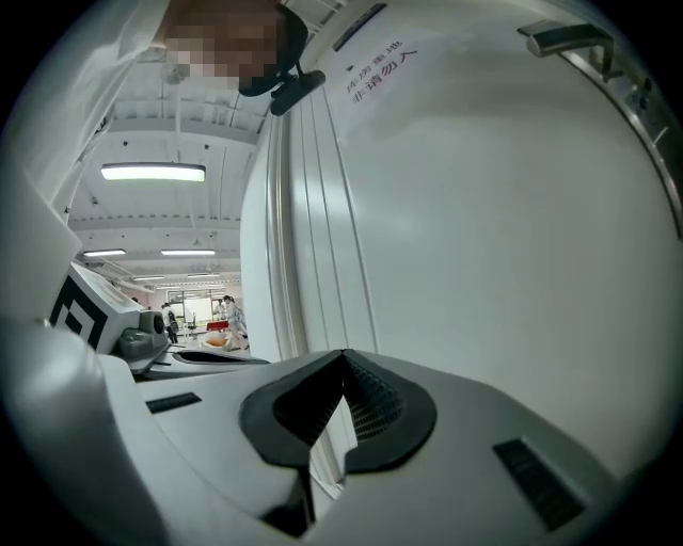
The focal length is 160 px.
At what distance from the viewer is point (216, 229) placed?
2525mm

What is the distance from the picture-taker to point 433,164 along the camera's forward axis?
16.9 cm

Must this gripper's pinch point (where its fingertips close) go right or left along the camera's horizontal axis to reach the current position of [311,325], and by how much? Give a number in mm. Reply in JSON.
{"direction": "left", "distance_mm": 83}

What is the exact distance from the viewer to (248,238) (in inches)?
39.58

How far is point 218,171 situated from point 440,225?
2.46m

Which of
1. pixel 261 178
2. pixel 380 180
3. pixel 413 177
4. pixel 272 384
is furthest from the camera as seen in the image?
pixel 261 178

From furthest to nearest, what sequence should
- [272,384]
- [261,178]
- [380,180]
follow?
[261,178] > [380,180] > [272,384]

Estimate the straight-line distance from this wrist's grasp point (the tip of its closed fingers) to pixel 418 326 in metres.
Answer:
0.13

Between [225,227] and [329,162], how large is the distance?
10.634 feet

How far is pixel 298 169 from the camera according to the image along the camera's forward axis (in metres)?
0.47

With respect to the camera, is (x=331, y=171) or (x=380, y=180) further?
(x=331, y=171)

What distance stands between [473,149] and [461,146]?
1.6 centimetres

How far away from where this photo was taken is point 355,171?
0.28 m

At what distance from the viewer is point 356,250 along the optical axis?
28.3 cm

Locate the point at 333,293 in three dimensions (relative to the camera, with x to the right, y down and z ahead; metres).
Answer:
(-0.022, 0.043, 0.337)

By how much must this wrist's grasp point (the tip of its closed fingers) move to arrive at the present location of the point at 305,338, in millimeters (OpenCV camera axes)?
(-109, 145, 352)

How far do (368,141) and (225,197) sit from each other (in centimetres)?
272.1

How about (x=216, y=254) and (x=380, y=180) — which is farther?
(x=216, y=254)

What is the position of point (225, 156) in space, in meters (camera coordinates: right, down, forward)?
(-1.347, -1.337, 1.334)

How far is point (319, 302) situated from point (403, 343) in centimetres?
22.9

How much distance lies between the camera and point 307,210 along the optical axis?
418 mm

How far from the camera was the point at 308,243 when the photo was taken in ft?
1.36

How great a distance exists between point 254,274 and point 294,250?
46.6 cm

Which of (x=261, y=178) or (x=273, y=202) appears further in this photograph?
(x=261, y=178)

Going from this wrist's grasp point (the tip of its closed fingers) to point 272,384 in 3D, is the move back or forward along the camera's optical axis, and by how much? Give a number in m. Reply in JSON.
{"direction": "back", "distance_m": 0.046}

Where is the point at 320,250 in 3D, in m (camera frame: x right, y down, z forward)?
(-0.055, -0.055, 0.375)

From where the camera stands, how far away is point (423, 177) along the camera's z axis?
0.600ft
